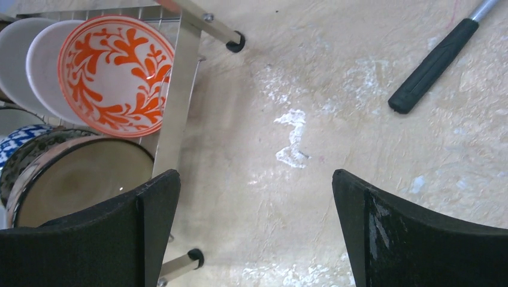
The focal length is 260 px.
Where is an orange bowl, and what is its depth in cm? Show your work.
Position in the image: (117, 54)
Opposite edges: (102, 132), (123, 16)
Apparent span = √((123 − 102)² + (132 − 16)²) = 118 px
Real span ≈ 11.1 cm
Distance = focal length × real span / apparent span = 260 × 11.1 / 118 = 24.5 cm
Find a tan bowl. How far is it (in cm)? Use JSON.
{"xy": [94, 167], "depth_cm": 24.7}
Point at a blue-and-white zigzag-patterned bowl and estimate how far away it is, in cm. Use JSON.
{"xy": [11, 142], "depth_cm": 29.8}
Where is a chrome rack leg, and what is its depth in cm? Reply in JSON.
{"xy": [187, 262], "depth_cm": 29.6}
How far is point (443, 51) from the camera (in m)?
0.197
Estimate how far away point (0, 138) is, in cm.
34.3
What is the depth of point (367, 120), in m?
0.232
